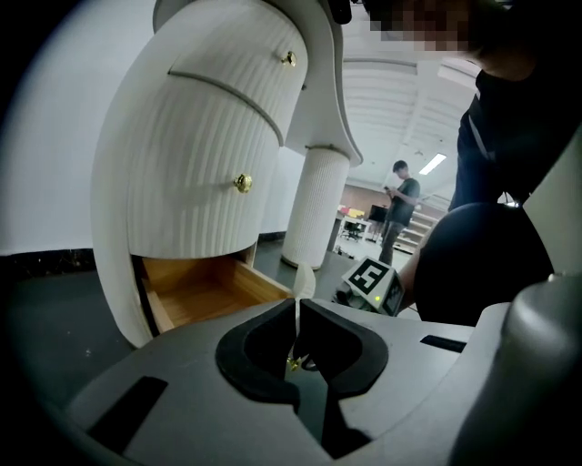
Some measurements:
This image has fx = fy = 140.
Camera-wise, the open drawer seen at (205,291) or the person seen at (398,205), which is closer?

Looks like the open drawer.

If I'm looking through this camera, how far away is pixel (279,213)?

Maybe 1238 mm.

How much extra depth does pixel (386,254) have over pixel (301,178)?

The gap is 626 mm.

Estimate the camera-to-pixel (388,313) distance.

156 mm or so.

